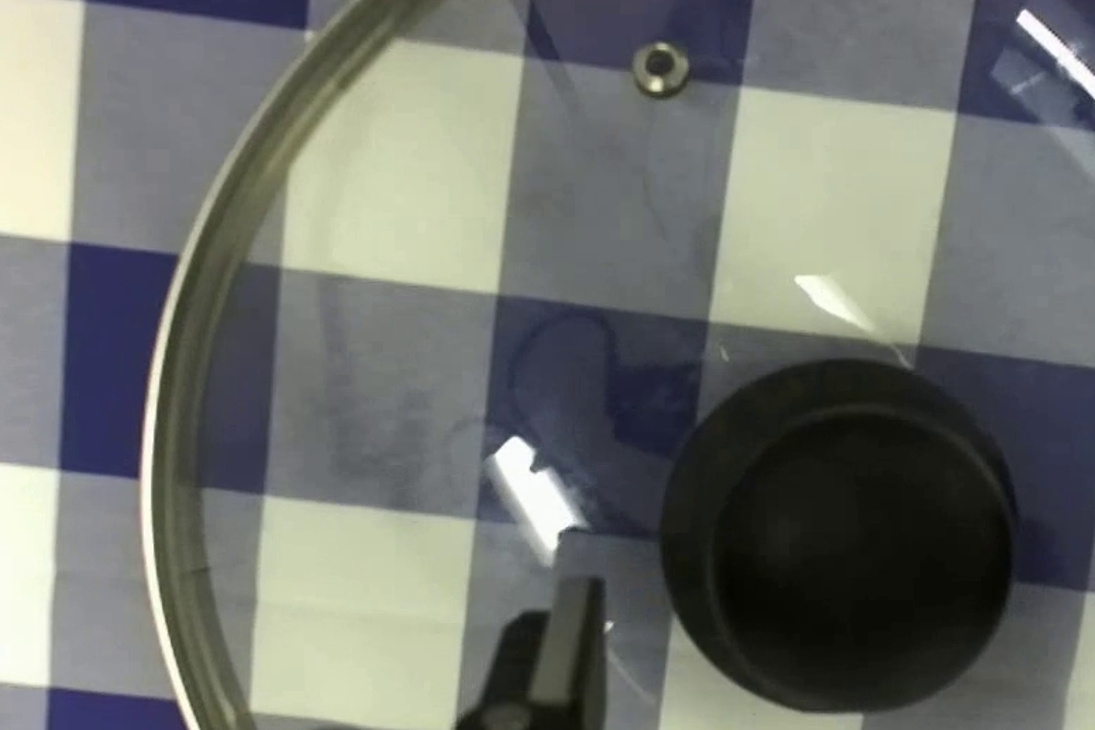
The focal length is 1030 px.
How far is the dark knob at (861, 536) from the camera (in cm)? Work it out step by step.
Real span ≈ 5.4 cm
Endpoints: (661, 536), (1012, 536)
Span in pixels = 1012 − 661 = 351 px
Distance = focal length × real span ÷ span in pixels = 1030 × 5.4 ÷ 351 = 15.8 cm
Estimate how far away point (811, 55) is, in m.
0.190
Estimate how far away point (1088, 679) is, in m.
0.211
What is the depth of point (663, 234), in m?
0.195
